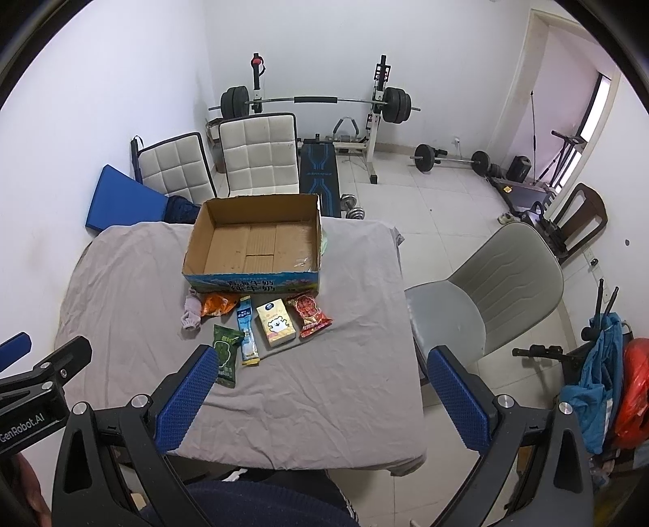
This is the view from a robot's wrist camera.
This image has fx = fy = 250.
Query: Less than 600 cm from the camera: is that where the point at (x=450, y=163) is?
1. Yes
2. No
Result: 1
Query: Tell me if the point at (x=236, y=390) is farther away than the point at (x=220, y=128).
1. No
2. Yes
Result: 1
Query: Guess how far the point at (x=426, y=247) is from the lens.
1. 166.4 cm
2. 306.2 cm
Result: 1
Query: Give me the range from the camera to the point at (x=406, y=372).
1. 266.2 cm
2. 154.8 cm
3. 90.0 cm
4. 52.3 cm
Result: 4
